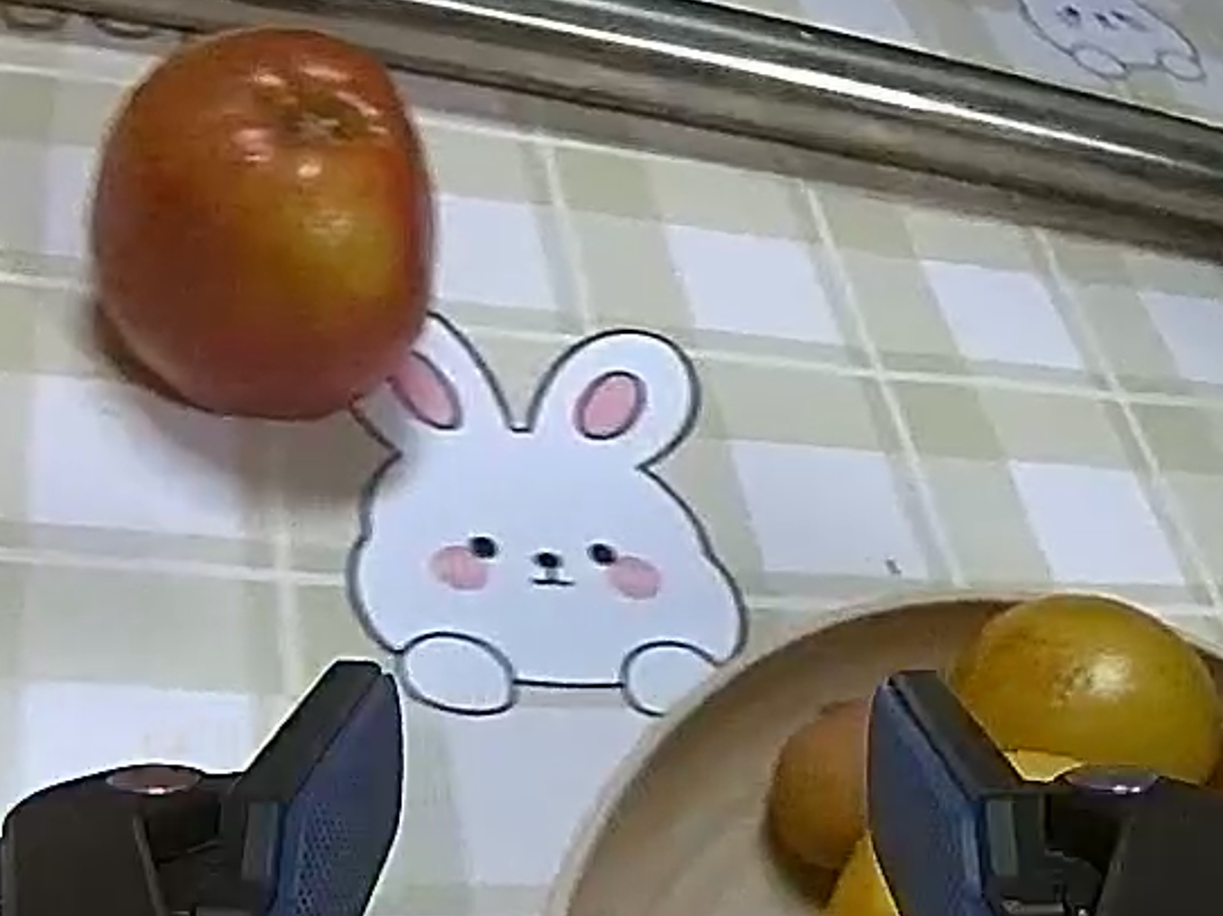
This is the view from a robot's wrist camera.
If the robot picked up the apple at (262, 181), it would carry it to the lemon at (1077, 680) by moving it to the right in the frame.
Considering only the image's vertical axis, the way the lemon lies from the apple is down.
